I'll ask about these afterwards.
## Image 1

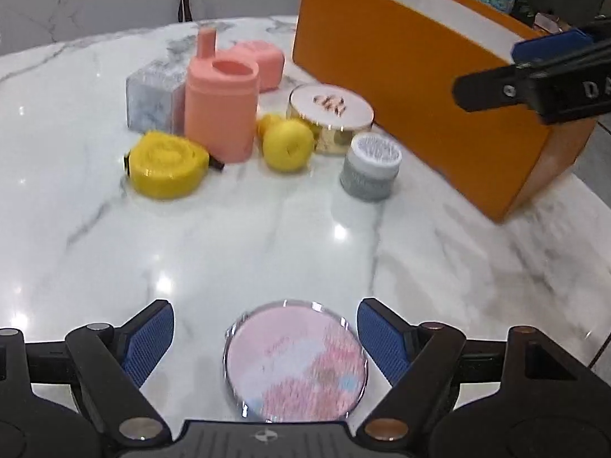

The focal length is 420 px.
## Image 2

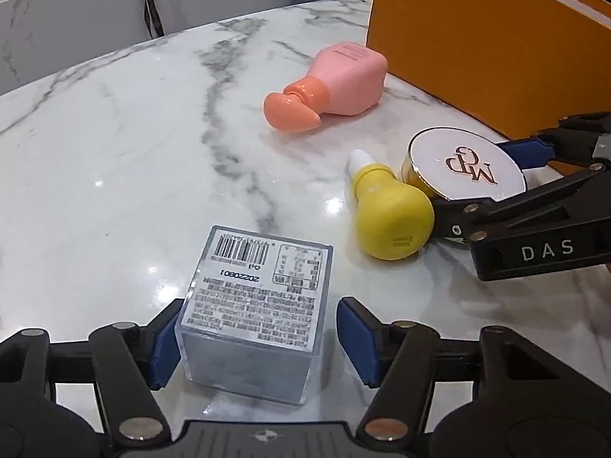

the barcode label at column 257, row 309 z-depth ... 125 mm
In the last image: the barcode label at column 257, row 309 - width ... 43 mm
